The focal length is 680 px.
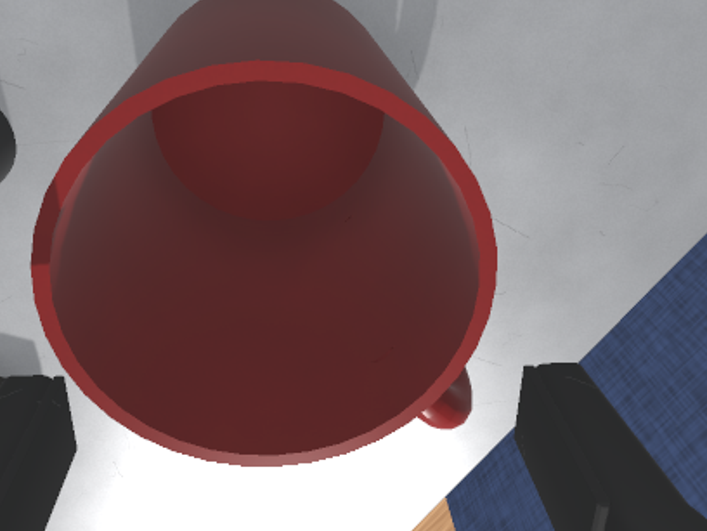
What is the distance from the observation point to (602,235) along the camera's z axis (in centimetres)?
24.8

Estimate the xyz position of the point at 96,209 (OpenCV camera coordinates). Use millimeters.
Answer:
(-54, -12, 140)

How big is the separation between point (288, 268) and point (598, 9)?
12.3 centimetres

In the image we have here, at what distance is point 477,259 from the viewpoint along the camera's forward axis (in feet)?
0.390

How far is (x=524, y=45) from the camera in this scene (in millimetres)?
213

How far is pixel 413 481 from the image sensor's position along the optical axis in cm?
29.6

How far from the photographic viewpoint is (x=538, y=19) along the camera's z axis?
20.9 cm

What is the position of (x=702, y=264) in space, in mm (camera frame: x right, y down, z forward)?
(332, -2, 678)

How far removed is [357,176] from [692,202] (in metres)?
0.119

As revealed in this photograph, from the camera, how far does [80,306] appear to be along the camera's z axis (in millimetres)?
125

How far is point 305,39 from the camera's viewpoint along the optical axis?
11.7cm

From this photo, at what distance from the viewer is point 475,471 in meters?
0.805
